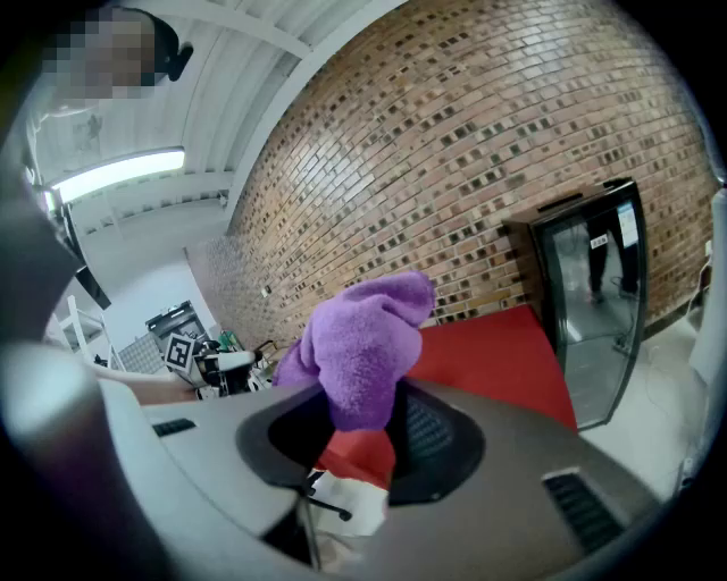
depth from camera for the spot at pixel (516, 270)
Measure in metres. About 0.666m.
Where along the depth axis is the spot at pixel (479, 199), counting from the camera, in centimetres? About 64.1cm.
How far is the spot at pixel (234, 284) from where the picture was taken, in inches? About 99.9in.
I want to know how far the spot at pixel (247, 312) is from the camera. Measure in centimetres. About 268.9cm.
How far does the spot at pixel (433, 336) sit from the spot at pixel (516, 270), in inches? About 21.2in.
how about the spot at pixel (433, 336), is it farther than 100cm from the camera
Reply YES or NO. NO.
